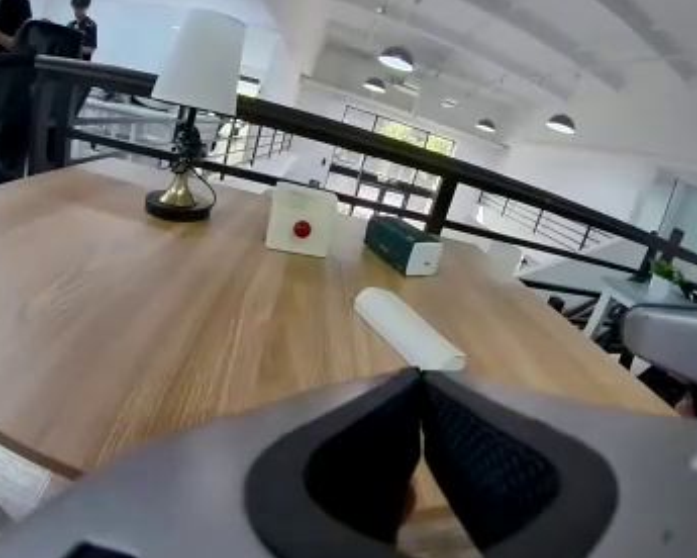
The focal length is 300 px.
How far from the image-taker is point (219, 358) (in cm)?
30.5

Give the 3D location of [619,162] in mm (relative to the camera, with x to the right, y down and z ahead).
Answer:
(4999, -2013, 3991)

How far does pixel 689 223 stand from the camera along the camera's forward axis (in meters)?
3.296

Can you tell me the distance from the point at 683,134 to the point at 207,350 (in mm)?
6494

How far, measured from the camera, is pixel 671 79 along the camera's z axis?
8.109 ft

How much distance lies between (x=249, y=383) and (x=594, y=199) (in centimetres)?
628.2

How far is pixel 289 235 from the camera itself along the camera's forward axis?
0.549 metres

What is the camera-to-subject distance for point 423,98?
5.144 m

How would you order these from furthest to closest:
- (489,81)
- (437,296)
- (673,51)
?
(489,81)
(673,51)
(437,296)

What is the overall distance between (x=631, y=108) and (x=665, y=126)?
70.9 centimetres

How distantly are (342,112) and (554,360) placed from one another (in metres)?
6.054

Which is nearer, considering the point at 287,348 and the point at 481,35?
the point at 287,348

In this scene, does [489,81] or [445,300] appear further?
[489,81]

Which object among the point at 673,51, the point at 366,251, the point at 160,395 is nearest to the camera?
the point at 160,395

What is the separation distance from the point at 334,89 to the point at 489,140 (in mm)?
3432

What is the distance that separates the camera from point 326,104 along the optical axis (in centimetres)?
533.1

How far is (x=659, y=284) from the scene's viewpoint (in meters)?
0.995

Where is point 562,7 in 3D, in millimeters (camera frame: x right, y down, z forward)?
(2600, -3394, 2264)

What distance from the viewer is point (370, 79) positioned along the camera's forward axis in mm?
5034

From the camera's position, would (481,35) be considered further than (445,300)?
Yes

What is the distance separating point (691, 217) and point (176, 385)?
22.707 feet

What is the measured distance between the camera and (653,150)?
3.232 m

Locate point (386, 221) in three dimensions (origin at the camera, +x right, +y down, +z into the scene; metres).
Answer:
(0.082, -0.124, 0.649)
